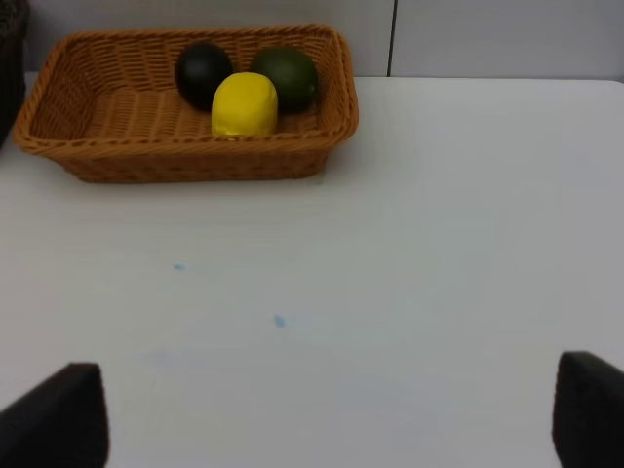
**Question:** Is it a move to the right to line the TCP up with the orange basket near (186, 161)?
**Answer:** No.

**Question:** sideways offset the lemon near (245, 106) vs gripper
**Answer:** It's 6.2cm to the left.

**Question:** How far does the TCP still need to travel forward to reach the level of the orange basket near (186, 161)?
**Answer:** Looks like 39.3cm.

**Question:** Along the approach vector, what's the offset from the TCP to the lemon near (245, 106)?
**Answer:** Close to 42.3cm.

